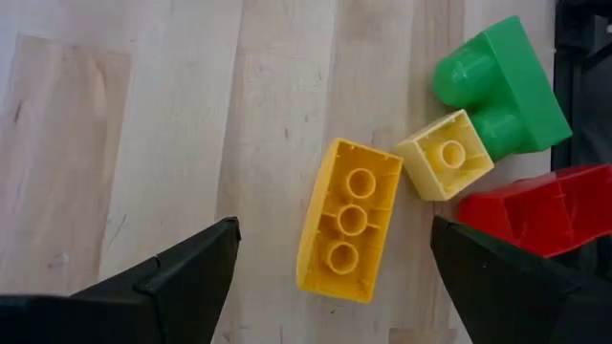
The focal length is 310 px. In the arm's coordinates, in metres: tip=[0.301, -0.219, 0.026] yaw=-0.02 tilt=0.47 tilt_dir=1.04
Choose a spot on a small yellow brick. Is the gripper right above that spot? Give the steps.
Small yellow brick: at (447, 154)
Going straight down, the gripper lands at: (329, 226)
Gap right in the image ≈ 0.055 m
Gap up in the image ≈ 0.029 m
Image right, in the arm's axes = (cos(yaw), sin(yaw)) = (cos(-0.02), sin(-0.02)) = (1.000, -0.020)
Image up, in the arm's axes = (-sin(yaw), cos(yaw)) = (0.020, 1.000)
Move = gap right × image right + gap up × image up = 0.055 × (1.000, -0.020) + 0.029 × (0.020, 1.000) = (0.056, 0.028) m
Target = tip + move = (0.301, -0.219) + (0.056, 0.028) = (0.357, -0.191) m
Distance to move = √(0.056² + 0.028²) = 0.063 m
Lined up (within 0.02 m)? 0.063 ≥ 0.02, so no
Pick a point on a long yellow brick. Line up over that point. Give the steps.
Long yellow brick: at (349, 220)
Going straight down, the gripper lands at: (329, 226)
Gap right in the image ≈ 0.008 m
Gap up in the image ≈ 0.002 m
Image right, in the arm's axes = (cos(yaw), sin(yaw)) = (cos(-0.02), sin(-0.02)) = (1.000, -0.020)
Image up, in the arm's axes = (-sin(yaw), cos(yaw)) = (0.020, 1.000)
Move = gap right × image right + gap up × image up = 0.008 × (1.000, -0.020) + 0.002 × (0.020, 1.000) = (0.008, 0.002) m
Target = tip + move = (0.301, -0.219) + (0.008, 0.002) = (0.309, -0.217) m
Distance to move = √(0.008² + 0.002²) = 0.008 m
Lined up already (within 0.02 m)? 0.008 < 0.02, so yes
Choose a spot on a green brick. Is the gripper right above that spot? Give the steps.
Green brick: at (505, 81)
Going straight down, the gripper lands at: (329, 226)
Gap right in the image ≈ 0.081 m
Gap up in the image ≈ 0.062 m
Image right, in the arm's axes = (cos(yaw), sin(yaw)) = (cos(-0.02), sin(-0.02)) = (1.000, -0.020)
Image up, in the arm's axes = (-sin(yaw), cos(yaw)) = (0.020, 1.000)
Move = gap right × image right + gap up × image up = 0.081 × (1.000, -0.020) + 0.062 × (0.020, 1.000) = (0.082, 0.060) m
Target = tip + move = (0.301, -0.219) + (0.082, 0.060) = (0.383, -0.159) m
Distance to move = √(0.082² + 0.060²) = 0.102 m
Lined up (within 0.02 m)? 0.102 ≥ 0.02, so no
